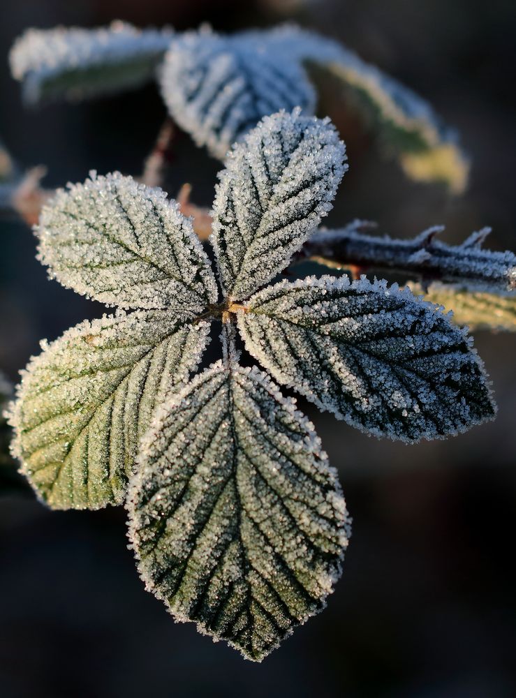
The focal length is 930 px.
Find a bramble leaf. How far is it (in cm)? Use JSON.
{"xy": [282, 80], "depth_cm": 22.4}
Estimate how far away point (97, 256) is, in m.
0.160
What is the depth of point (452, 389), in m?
0.153
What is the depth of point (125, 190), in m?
0.159
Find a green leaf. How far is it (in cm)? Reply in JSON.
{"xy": [237, 511], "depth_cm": 15.4}
